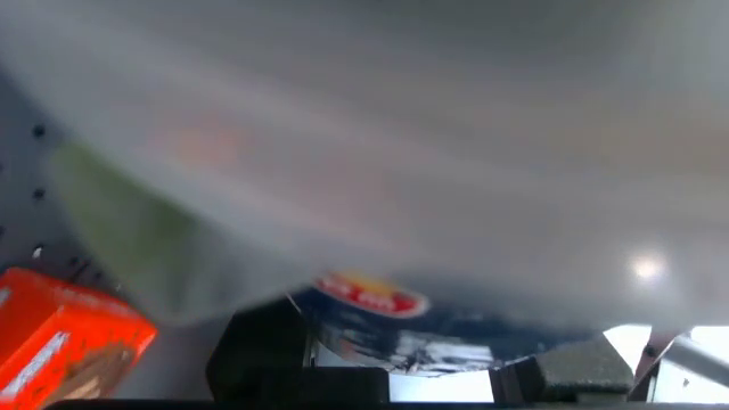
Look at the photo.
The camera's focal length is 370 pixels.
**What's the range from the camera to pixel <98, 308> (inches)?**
around 8.6 in

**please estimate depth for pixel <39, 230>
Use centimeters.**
around 19.4 cm

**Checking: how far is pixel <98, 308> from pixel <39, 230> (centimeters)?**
around 5.5 cm

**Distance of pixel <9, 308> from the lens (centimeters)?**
around 17.4 cm

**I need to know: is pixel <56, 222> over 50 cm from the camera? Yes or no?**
no

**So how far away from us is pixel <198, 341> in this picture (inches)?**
around 10.3 in

